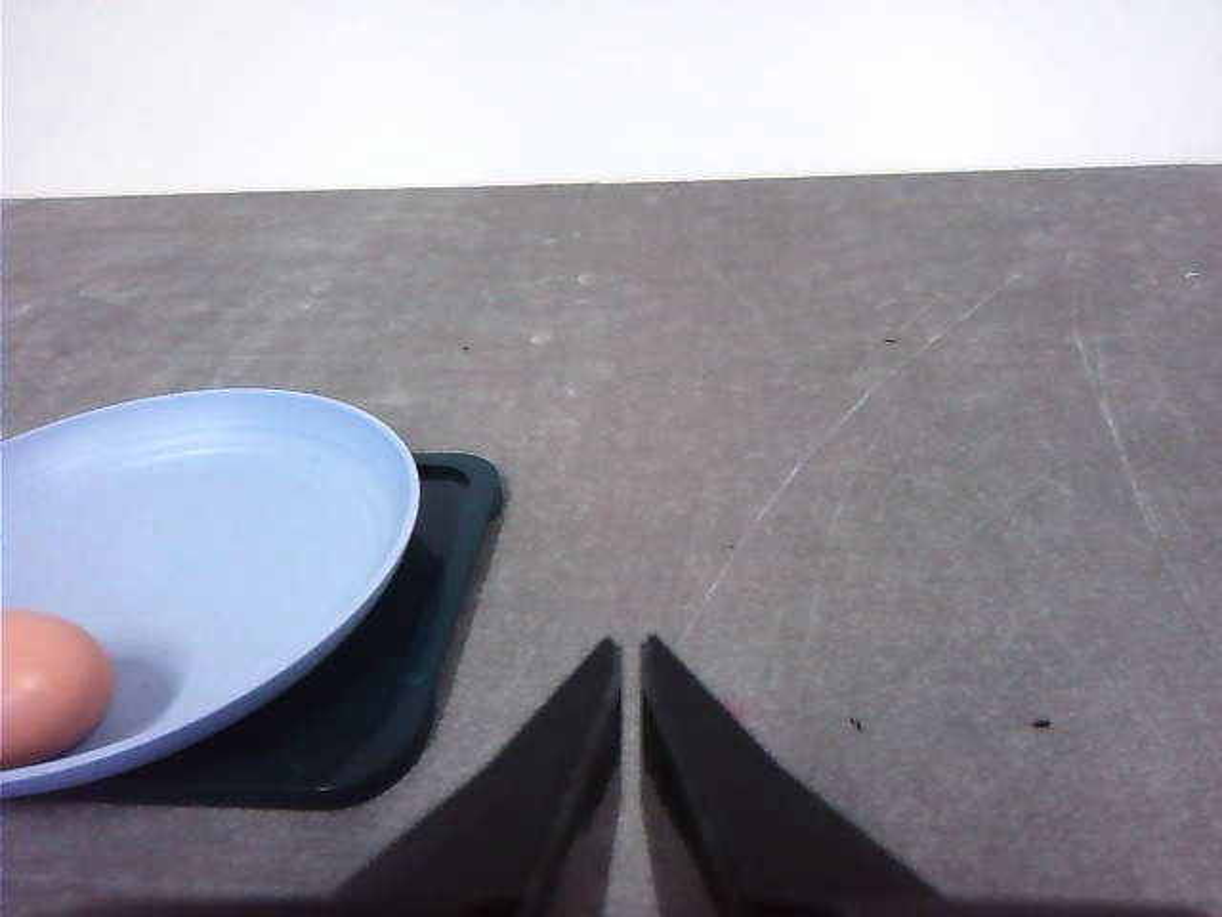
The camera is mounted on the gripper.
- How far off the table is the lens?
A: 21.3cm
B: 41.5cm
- A
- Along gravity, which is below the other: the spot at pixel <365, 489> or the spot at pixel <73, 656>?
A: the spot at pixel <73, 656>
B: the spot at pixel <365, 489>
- B
